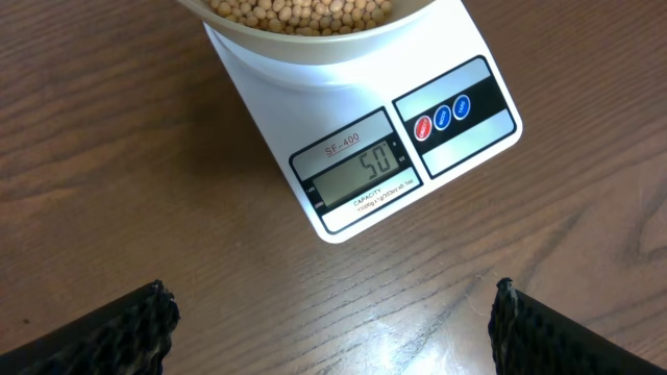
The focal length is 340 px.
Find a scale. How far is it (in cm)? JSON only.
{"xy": [380, 123], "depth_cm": 21.3}
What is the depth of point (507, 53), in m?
0.233
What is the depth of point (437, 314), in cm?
22.1
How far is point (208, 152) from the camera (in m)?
0.213
